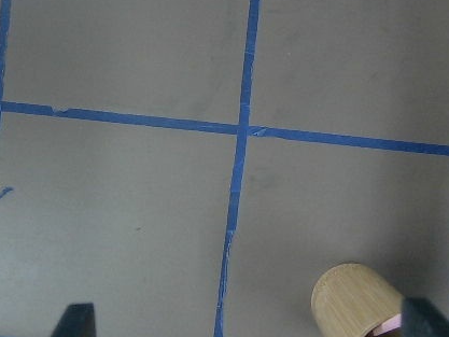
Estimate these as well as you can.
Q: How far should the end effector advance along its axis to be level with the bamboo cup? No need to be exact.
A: about 0.26 meters
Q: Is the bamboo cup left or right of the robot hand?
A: right
